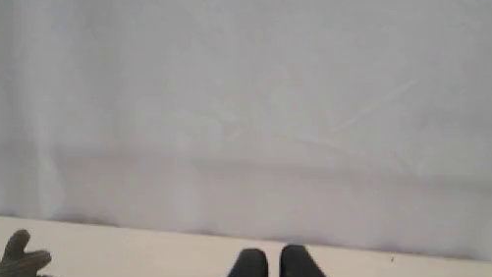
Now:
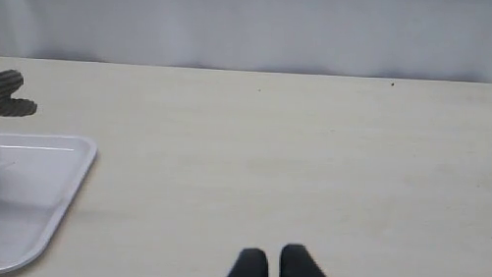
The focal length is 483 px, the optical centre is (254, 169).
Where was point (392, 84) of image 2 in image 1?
[391, 259]
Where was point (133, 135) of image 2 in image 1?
out of view
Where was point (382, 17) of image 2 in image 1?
[379, 196]
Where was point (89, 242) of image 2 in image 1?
out of view
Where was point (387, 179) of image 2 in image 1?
out of view
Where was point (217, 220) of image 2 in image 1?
out of view
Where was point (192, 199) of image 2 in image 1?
out of view
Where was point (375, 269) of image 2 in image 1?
out of view
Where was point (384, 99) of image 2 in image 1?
[384, 274]
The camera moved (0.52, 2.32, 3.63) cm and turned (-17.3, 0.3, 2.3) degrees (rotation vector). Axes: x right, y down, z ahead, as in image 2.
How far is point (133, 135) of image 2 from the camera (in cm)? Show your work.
In image 1: out of view, so can't triangulate
Depth ≈ 52.4 cm
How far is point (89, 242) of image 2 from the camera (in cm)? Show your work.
In image 1: out of view, so can't triangulate
Depth ≈ 38.5 cm
